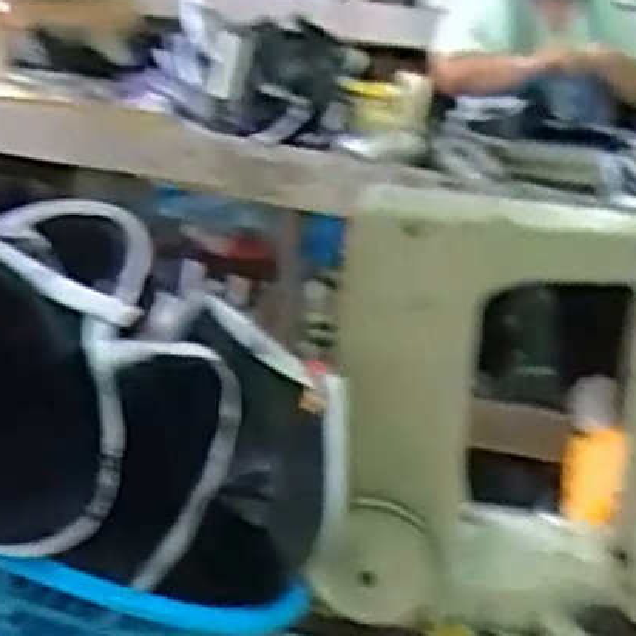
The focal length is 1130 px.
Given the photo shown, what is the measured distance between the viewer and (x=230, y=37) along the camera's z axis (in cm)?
215.8

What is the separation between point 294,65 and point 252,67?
8.3 centimetres

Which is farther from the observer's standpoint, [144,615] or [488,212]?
[488,212]

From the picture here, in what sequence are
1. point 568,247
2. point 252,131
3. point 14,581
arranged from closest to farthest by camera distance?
point 14,581 → point 568,247 → point 252,131

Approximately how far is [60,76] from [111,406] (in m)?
2.14

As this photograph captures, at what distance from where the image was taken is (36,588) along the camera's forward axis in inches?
28.97

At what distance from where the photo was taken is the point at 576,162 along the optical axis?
2178 millimetres

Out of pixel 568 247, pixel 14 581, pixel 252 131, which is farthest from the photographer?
pixel 252 131

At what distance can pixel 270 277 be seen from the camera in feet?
7.62

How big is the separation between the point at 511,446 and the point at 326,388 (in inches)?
55.87

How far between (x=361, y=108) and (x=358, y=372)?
1.28 meters

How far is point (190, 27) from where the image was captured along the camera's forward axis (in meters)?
2.16

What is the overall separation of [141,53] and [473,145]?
2.863 feet

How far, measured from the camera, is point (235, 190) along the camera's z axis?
2.17m

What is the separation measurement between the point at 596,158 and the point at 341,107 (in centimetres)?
51.1

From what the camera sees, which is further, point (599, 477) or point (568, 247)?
point (599, 477)

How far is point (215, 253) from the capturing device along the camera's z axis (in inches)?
91.84

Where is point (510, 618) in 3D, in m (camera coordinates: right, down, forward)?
(0.177, 0.275, 1.052)

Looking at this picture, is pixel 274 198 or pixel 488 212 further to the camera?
pixel 274 198

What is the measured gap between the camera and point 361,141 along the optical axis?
2112mm

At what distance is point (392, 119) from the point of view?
211.3 cm

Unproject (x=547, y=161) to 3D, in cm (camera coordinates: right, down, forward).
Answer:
(45.5, -31.1, 220.9)

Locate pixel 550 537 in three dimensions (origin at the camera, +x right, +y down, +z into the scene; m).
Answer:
(0.227, 0.214, 1.111)
